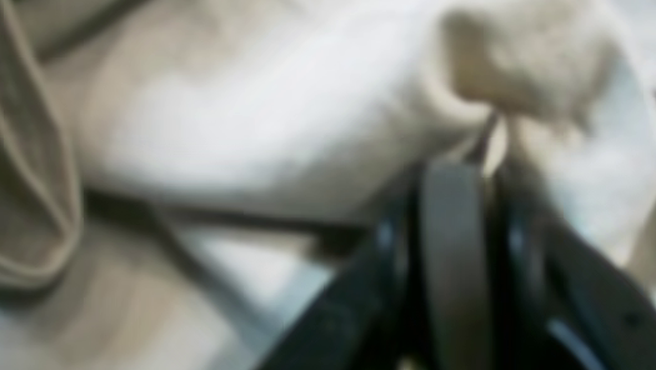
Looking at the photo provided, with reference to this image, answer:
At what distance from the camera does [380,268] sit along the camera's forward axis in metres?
0.10

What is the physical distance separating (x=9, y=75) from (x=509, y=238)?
0.321ft

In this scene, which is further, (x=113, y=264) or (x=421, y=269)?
(x=113, y=264)

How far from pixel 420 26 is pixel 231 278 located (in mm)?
55

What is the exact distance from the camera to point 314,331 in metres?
0.08

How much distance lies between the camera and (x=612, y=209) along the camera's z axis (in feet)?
0.35

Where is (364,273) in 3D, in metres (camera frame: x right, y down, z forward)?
(0.005, 0.012, 0.095)

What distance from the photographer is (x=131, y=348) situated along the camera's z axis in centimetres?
13.3

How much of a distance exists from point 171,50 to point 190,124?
1.8cm

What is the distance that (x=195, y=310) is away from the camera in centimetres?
13.2

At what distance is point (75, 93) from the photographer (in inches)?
5.75

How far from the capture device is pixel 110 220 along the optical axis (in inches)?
5.59

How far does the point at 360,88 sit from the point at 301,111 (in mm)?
11

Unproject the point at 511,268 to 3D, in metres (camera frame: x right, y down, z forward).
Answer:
(0.026, 0.012, 0.095)

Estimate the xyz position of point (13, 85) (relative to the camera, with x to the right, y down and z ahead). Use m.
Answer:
(-0.055, -0.017, 0.144)

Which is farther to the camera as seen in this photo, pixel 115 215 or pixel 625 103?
pixel 115 215

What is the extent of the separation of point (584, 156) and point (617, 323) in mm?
42

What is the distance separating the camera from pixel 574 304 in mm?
80

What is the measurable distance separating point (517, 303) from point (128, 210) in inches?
3.17

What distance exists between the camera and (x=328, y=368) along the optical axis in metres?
0.07
